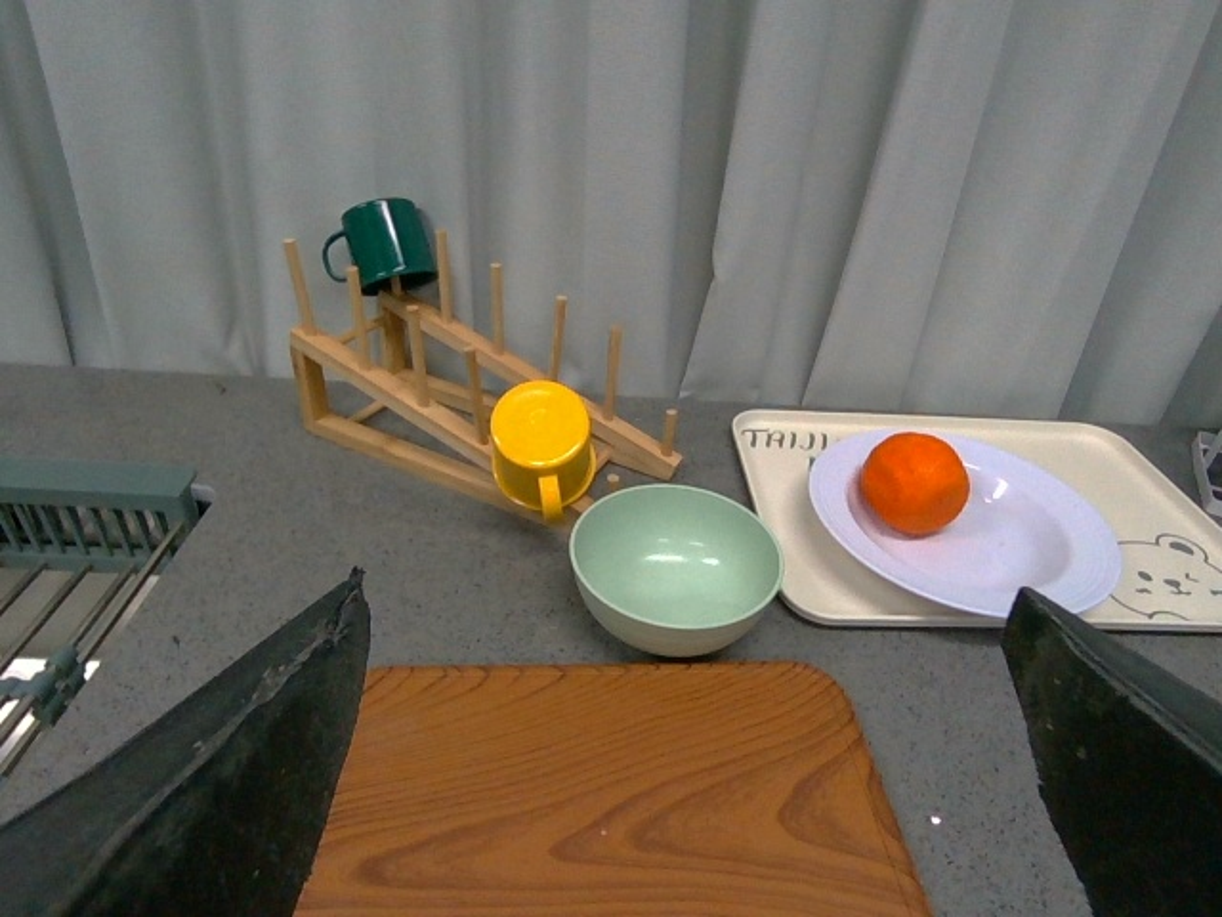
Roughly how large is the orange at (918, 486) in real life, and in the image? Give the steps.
Physical size ~ 7.7 cm
Endpoints: (877, 445), (952, 519)
Size in pixels = sqrt((952 - 877)**2 + (519 - 445)**2) = 105 px
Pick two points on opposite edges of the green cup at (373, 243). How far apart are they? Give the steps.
Physical size ~ 7.2 cm
Endpoints: (364, 204), (385, 287)
Size in pixels = sqrt((385 - 364)**2 + (287 - 204)**2) = 86 px
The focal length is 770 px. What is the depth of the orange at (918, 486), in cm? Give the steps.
Depth = focal length * physical size / size in pixels = 770 * 7.7 / 105 = 56.5 cm
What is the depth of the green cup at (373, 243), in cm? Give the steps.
Depth = focal length * physical size / size in pixels = 770 * 7.2 / 86 = 64.5 cm
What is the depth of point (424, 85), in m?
0.63
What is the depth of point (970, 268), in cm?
70.1
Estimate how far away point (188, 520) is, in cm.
61.3
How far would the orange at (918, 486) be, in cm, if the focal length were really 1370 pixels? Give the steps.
Depth = focal length * physical size / size in pixels = 1370 * 7.7 / 105 = 100.5 cm
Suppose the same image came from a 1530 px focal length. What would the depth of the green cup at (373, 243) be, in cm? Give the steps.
Depth = focal length * physical size / size in pixels = 1530 * 7.2 / 86 = 128.1 cm
